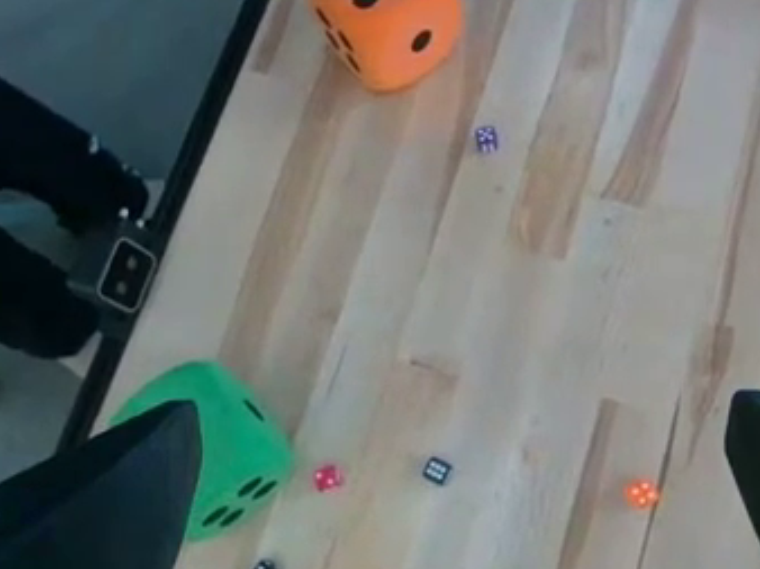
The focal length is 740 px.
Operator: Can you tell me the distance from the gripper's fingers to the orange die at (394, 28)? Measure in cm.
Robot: 41.2 cm
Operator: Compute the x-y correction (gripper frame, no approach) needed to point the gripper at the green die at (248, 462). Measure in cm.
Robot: 10.4 cm left / 17.2 cm down
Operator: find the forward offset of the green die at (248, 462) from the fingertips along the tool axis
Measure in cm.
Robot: 26.7 cm
